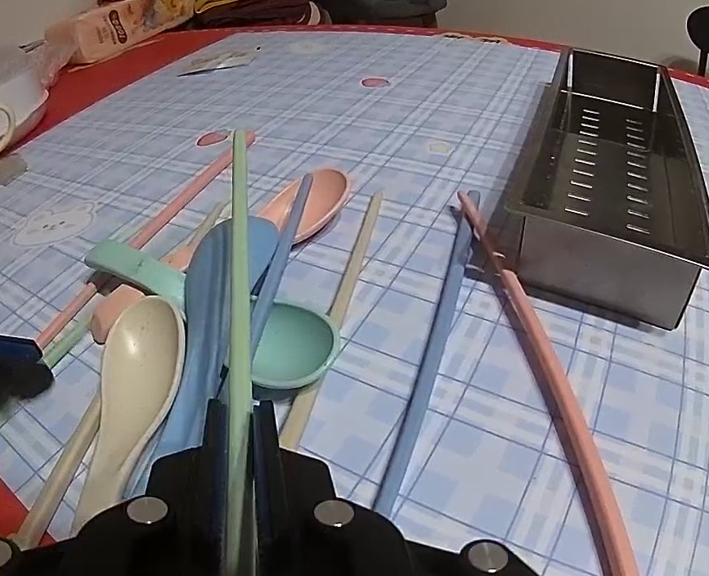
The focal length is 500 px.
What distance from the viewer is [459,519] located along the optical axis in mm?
143

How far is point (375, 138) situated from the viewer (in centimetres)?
34.2

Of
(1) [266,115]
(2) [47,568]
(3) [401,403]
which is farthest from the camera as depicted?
(1) [266,115]

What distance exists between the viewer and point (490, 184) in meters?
0.286

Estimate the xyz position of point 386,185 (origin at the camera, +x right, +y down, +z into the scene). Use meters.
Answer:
(0.020, -0.060, 0.294)

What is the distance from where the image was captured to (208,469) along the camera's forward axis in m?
0.090

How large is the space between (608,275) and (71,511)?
0.741 ft

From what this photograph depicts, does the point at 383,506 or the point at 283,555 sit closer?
the point at 283,555

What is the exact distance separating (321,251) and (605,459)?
162mm

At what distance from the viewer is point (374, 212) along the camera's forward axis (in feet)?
0.888

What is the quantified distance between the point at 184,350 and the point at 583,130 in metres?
0.319

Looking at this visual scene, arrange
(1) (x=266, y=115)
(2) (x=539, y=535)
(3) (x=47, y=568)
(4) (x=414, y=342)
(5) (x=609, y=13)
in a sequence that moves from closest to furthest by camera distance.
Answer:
(3) (x=47, y=568), (2) (x=539, y=535), (4) (x=414, y=342), (1) (x=266, y=115), (5) (x=609, y=13)

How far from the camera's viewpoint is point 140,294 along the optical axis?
205mm

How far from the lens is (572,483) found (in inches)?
5.82

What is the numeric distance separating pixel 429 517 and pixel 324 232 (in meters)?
0.158

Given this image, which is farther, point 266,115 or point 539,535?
point 266,115

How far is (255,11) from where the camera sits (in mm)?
817

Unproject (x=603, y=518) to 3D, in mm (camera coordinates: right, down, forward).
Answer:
(82, 70, 133)

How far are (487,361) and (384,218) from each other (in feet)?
0.349

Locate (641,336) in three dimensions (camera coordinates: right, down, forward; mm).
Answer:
(126, 20, 191)

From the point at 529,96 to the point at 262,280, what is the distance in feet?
1.030

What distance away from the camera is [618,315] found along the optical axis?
0.202 metres

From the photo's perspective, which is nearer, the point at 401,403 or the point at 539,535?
the point at 539,535
